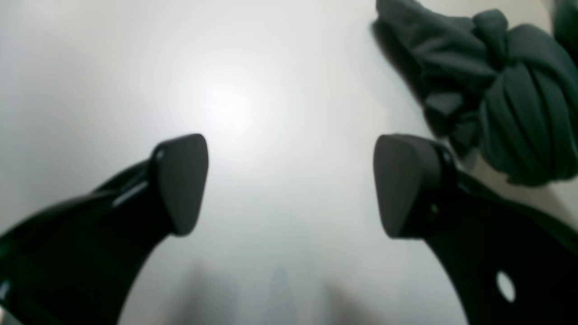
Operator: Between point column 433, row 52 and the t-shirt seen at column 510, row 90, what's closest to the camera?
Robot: the t-shirt seen at column 510, row 90
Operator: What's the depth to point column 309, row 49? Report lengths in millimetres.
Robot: 261 mm
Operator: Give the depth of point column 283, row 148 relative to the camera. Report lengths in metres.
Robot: 0.215 m
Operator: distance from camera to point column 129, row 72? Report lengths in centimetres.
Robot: 21.3 cm
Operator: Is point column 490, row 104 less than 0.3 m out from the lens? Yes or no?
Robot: yes
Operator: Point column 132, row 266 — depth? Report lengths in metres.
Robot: 0.066 m
